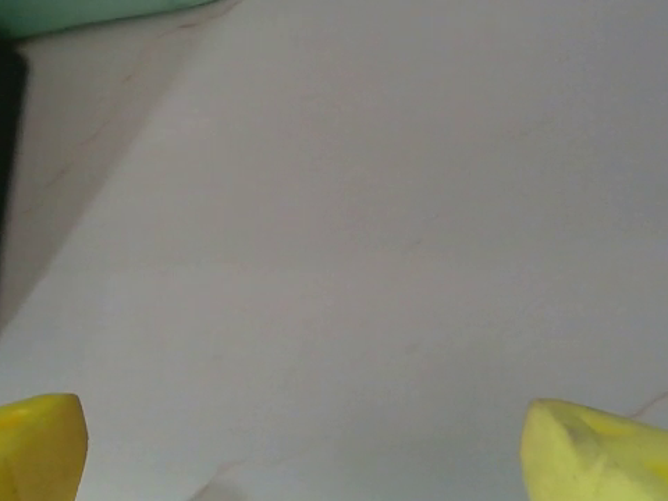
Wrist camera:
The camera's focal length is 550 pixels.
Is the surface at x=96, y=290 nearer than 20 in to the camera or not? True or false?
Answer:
True
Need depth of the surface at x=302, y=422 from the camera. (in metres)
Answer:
0.216 m
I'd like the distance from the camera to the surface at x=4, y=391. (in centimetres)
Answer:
24.9 cm
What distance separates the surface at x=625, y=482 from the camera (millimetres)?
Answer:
70 mm
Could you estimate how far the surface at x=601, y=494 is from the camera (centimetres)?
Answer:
7.5 cm
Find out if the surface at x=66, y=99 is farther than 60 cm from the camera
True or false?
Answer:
False
